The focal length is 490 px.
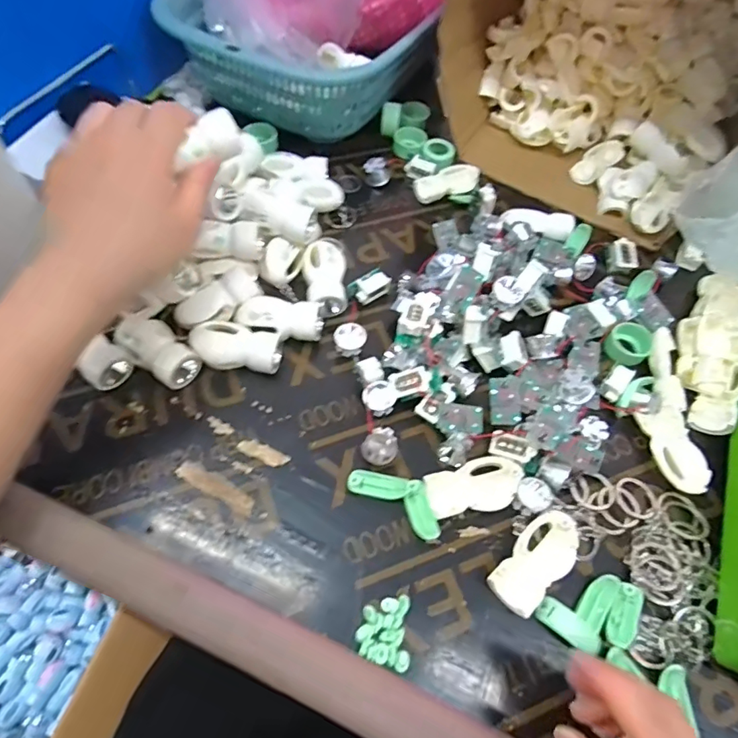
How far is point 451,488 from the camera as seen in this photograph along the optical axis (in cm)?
33.1

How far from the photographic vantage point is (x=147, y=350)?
1.166ft

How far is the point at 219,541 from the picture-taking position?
12.42 inches

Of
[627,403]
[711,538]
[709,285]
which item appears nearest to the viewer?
[711,538]

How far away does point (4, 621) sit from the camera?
791 mm

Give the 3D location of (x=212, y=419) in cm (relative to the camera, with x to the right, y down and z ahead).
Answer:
(-11.4, 3.7, 35.6)

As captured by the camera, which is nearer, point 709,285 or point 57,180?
point 57,180

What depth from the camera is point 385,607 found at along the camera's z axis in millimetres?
301

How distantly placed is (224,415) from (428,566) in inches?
7.00

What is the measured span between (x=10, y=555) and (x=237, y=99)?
0.842 meters

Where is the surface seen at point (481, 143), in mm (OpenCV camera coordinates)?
(119, -240, 518)

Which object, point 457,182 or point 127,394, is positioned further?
point 457,182

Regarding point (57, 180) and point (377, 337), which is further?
point (377, 337)

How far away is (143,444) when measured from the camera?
34.5cm

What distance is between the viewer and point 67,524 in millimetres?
305

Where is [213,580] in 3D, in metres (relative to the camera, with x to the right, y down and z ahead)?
(-0.097, 0.132, 0.303)

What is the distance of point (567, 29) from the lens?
471 mm

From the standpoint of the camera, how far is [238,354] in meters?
0.359

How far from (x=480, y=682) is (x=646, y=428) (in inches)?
8.35

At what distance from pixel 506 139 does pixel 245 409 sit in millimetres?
397

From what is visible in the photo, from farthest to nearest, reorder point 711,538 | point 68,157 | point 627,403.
point 627,403, point 711,538, point 68,157

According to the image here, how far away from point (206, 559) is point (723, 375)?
403 mm

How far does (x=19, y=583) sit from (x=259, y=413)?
0.760 m
